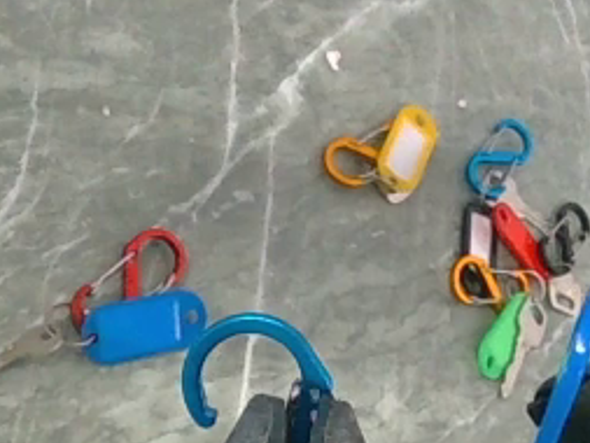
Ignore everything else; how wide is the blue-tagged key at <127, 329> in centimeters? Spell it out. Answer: two centimetres
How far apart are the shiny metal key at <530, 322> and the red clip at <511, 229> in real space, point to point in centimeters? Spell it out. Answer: five centimetres
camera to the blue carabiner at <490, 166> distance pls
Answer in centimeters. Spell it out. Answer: forty-five centimetres
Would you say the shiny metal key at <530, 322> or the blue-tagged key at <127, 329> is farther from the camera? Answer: the shiny metal key
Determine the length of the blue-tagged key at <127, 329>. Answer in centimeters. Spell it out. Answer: five centimetres
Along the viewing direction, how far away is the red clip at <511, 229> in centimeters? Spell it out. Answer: forty-four centimetres
